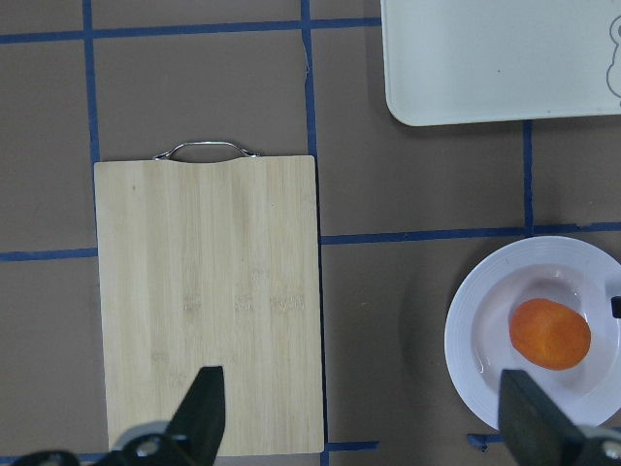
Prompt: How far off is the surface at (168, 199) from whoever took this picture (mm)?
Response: Its depth is about 493 millimetres.

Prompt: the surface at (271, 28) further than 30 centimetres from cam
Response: yep

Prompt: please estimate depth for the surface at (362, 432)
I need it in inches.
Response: 20.4 inches from the camera.

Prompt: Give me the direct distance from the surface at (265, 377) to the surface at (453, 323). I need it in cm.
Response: I'd say 21.6 centimetres.

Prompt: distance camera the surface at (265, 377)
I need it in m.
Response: It's 0.506 metres away.

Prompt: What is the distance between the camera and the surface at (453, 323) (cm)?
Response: Around 48.3 centimetres.

